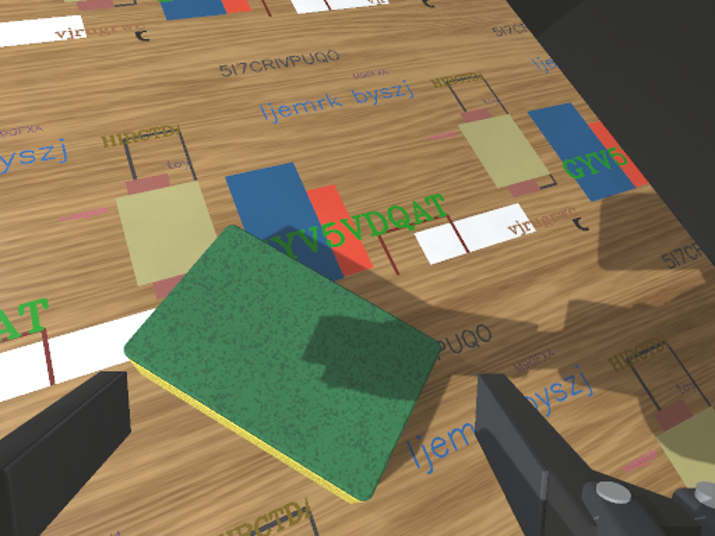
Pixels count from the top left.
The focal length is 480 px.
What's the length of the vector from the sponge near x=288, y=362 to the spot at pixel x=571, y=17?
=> 191.7 centimetres
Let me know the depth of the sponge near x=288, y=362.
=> 20.2 centimetres
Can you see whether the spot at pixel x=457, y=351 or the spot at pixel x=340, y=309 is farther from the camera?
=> the spot at pixel x=457, y=351
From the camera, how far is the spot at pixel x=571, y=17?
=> 169.3 centimetres
